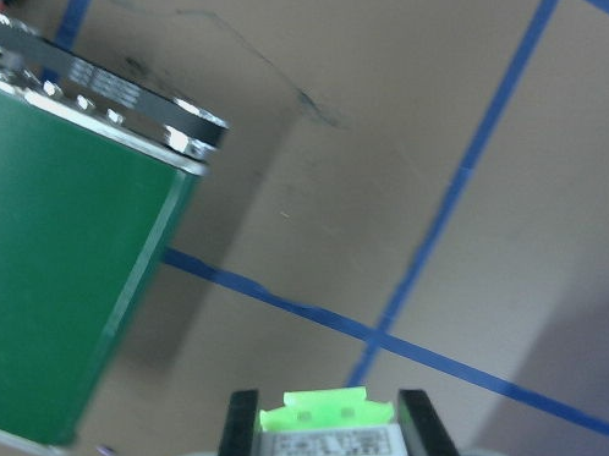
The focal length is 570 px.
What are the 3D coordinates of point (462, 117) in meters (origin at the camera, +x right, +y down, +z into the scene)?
(0.093, -0.065, 0.335)

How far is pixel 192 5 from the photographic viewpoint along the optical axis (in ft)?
0.977

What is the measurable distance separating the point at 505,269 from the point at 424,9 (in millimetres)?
167

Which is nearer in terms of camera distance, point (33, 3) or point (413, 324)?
point (33, 3)

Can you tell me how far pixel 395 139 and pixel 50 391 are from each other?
0.226 m

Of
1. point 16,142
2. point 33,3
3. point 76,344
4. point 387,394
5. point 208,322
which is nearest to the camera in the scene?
point 16,142

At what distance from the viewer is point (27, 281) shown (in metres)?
0.251

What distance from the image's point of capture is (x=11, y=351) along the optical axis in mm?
257

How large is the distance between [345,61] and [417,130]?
59mm

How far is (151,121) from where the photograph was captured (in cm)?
24.9

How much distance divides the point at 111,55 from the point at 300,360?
21.0 centimetres

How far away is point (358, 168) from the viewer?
333 mm

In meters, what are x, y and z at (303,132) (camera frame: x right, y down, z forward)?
(0.000, -0.055, 0.323)

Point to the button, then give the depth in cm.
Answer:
(328,437), 14.0 cm

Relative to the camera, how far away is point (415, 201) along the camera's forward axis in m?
0.343

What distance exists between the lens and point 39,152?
0.783 feet

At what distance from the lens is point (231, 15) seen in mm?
302

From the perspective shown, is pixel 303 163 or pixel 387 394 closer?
pixel 303 163
